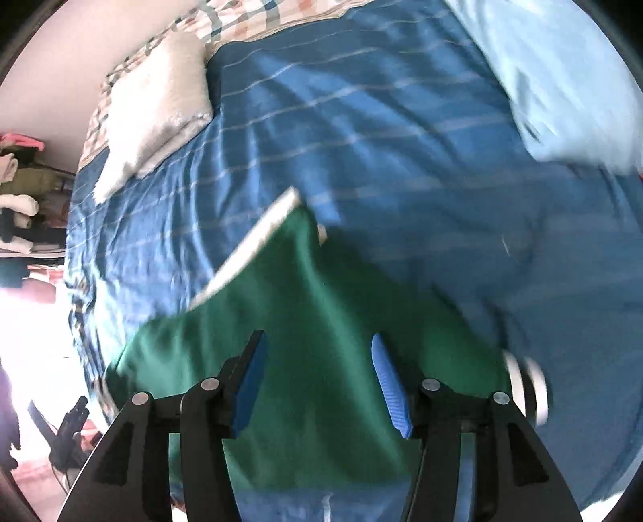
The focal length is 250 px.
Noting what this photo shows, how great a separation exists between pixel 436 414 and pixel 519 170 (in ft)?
0.870

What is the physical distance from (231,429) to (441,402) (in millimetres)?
65

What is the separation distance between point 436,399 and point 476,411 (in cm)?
1.6

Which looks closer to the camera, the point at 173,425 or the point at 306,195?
the point at 173,425

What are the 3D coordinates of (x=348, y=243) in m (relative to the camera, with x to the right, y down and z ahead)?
(0.029, -0.028, 0.237)

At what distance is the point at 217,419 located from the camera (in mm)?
60

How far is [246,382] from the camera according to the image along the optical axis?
79 millimetres

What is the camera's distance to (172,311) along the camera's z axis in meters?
0.337

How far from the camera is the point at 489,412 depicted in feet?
0.182

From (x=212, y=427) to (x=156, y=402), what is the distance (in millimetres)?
27

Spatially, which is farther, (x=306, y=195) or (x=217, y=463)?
(x=306, y=195)

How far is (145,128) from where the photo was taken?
12.48 inches

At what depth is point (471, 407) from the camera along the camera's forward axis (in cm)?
6.0

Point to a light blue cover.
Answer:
[563,80]

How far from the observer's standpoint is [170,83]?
11.53 inches

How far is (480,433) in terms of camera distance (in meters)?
0.053

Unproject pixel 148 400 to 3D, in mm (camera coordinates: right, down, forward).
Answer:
(-56, 43, 59)
